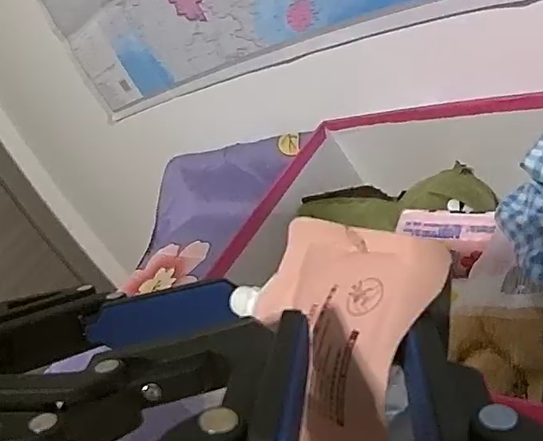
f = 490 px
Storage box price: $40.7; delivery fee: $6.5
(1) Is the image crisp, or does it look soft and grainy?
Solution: Somewhat soft and grainy
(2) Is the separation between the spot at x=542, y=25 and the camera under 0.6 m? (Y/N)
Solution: Y.
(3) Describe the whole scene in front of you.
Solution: Your dark gripper is holding up a peach-pink packet with printed text in front of an open box with a pink rim. Inside the box are a green item, a brown fuzzy item and some blue checked fabric. Behind it are a purple flowered fabric and a white wall with a map-like poster.
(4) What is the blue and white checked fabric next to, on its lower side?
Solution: The brown fuzzy item
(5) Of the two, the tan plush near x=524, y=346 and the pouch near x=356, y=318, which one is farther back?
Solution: In this photo, of the tan plush near x=524, y=346 and the pouch near x=356, y=318, the more distant one is the tan plush.
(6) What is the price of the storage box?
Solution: $40.7
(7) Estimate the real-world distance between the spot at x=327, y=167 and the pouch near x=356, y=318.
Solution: A string stretched from the spot at x=327, y=167 to the pouch near x=356, y=318 would measure 0.248 m.
